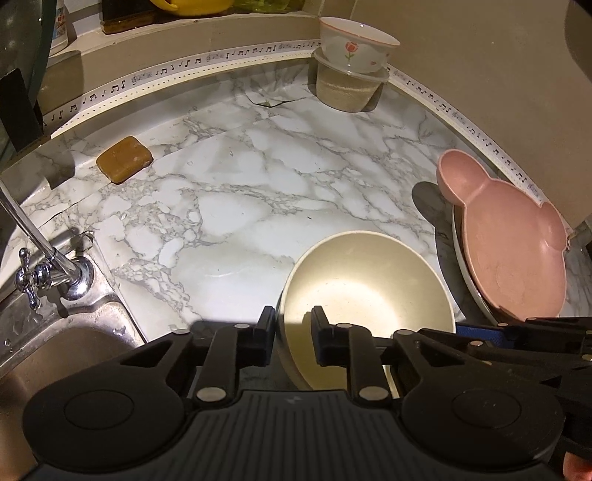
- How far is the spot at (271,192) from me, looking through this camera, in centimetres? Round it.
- 26 cm
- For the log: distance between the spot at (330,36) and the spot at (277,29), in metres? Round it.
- 0.08 m
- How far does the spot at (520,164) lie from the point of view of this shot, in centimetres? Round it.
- 29 cm
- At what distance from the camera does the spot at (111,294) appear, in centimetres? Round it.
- 19 cm
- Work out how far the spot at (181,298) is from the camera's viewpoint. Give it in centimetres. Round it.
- 19 cm
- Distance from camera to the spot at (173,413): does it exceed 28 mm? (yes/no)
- Yes
